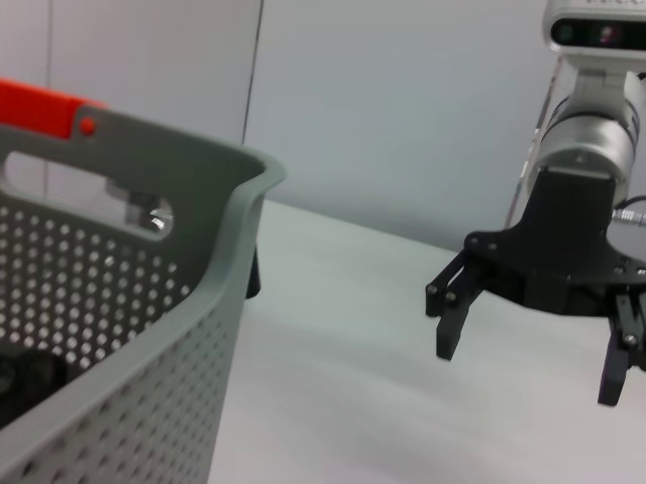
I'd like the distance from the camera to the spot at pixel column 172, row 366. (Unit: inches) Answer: Approximately 8.7 in.
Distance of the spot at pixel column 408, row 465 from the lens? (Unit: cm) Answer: Maybe 40.2 cm.
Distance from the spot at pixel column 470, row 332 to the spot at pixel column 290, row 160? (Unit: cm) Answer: Somewhere around 39.9 cm.
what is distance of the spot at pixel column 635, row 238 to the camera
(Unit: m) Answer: About 0.819 m from the camera.
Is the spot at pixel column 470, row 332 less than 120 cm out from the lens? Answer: yes
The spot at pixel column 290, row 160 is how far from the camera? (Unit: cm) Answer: Somewhere near 88.6 cm.
